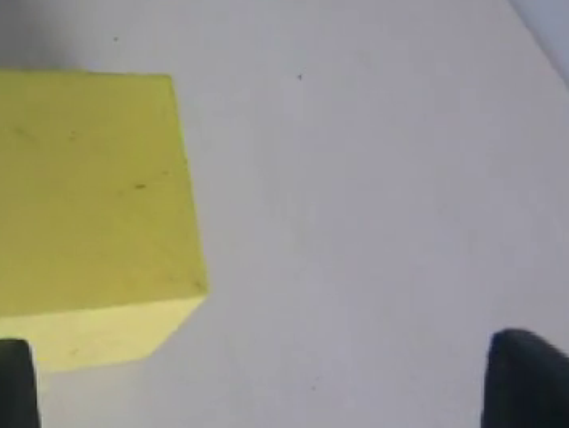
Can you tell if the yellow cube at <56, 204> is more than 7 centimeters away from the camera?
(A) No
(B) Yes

(B) Yes

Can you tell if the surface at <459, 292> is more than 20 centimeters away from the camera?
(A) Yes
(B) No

(A) Yes

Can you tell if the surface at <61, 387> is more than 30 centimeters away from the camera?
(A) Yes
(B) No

(B) No

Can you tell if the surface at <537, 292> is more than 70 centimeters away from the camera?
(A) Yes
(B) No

(B) No

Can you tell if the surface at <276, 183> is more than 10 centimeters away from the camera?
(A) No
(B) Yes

(B) Yes

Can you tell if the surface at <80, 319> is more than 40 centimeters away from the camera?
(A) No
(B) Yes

(A) No

